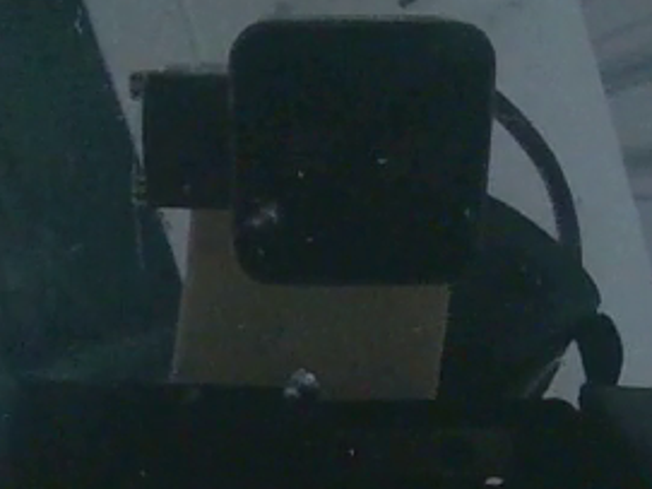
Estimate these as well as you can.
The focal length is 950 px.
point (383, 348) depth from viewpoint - 86 millimetres.
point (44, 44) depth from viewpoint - 84 millimetres.
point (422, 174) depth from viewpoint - 85 millimetres.
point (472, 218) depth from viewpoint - 85 millimetres.
